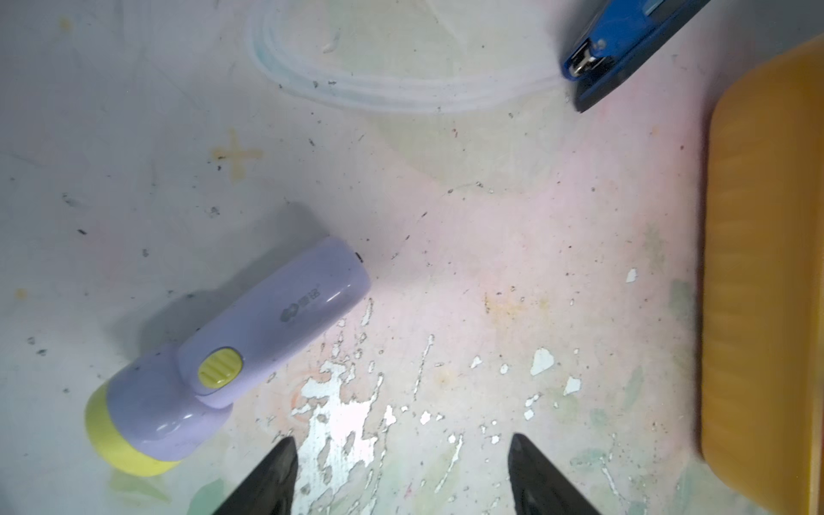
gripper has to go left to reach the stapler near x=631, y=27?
No
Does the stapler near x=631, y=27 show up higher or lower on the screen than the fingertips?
Higher
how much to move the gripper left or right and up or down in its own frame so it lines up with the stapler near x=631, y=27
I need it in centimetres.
Right 13.7 centimetres, up 13.4 centimetres
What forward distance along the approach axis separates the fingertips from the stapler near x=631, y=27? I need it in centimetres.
About 15.6 centimetres
